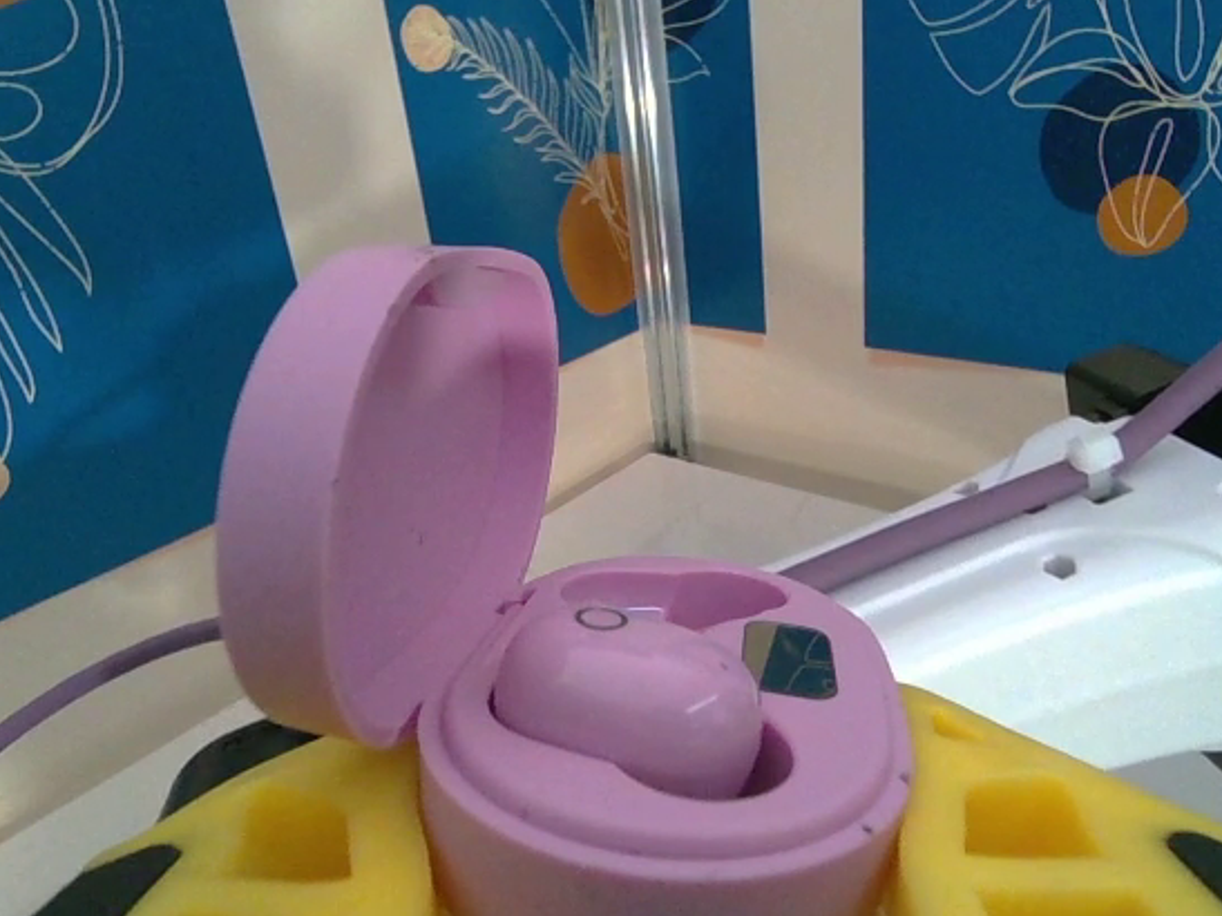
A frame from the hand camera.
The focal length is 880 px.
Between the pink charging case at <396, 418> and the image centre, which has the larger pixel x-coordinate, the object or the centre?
the centre
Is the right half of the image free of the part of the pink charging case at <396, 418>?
yes
